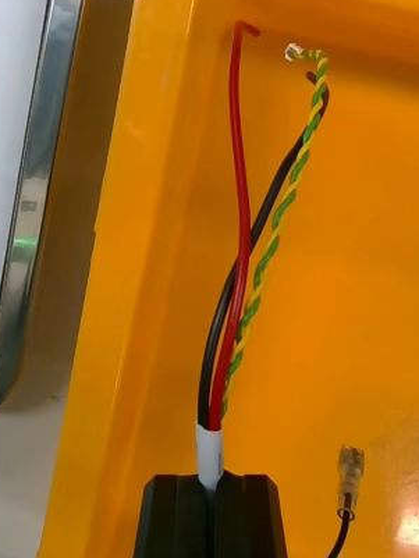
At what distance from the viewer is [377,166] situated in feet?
0.70

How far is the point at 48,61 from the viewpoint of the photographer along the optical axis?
0.585ft

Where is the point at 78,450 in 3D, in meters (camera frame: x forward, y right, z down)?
(0.184, -0.042, 0.055)

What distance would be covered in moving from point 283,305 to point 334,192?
5.1cm

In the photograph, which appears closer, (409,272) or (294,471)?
(409,272)

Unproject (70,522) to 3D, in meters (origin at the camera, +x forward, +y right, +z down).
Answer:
(0.193, -0.047, 0.082)

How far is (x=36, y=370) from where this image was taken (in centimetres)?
25.3

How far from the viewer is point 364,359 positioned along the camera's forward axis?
0.778 feet

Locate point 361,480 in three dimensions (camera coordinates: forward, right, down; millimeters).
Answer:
(255, 68, 90)

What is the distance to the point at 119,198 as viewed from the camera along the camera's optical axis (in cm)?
15.6

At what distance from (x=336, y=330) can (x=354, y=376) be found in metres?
0.02

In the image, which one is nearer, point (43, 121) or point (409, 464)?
point (43, 121)

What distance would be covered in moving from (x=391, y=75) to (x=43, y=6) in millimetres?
135

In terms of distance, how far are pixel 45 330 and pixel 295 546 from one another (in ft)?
0.51

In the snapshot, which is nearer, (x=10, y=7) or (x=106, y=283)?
(x=106, y=283)

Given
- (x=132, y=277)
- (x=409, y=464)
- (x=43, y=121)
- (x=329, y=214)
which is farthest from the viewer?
(x=409, y=464)

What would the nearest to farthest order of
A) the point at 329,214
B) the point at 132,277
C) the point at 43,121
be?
1. the point at 132,277
2. the point at 43,121
3. the point at 329,214

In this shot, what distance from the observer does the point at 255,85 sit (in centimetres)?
20.6

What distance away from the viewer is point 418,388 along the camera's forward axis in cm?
24.0

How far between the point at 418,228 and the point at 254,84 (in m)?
0.09

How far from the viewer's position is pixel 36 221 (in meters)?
0.20

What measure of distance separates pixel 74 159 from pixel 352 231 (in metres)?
0.12

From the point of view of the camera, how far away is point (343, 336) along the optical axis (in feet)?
0.77
